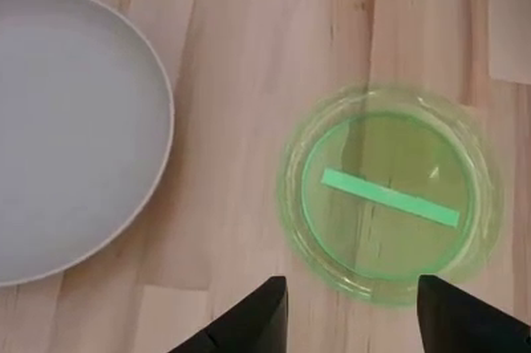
(1) Quick sanity check: is the large cream round plastic plate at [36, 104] closer than 10 centimetres to the end effector tips? Answer yes or no.
Solution: No
